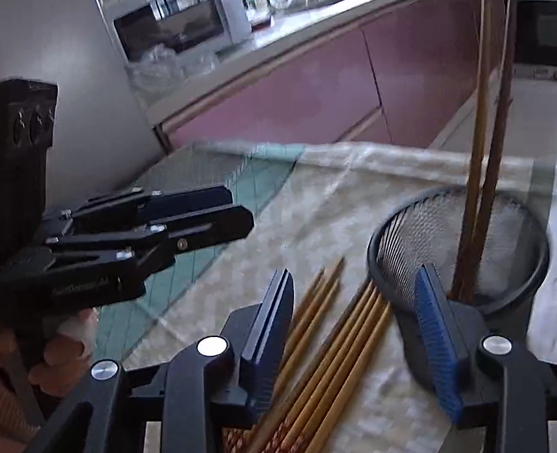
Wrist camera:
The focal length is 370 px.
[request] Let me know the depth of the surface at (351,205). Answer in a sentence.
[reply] It's roughly 36.2 centimetres from the lens.
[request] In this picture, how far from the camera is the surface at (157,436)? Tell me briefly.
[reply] Roughly 24.3 centimetres from the viewpoint.
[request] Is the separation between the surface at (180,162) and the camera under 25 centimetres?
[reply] Nope
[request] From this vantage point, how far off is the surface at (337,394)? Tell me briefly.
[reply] Roughly 22.2 centimetres.
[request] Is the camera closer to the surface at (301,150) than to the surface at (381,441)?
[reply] Nope
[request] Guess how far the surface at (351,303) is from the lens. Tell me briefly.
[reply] Around 27.4 centimetres.
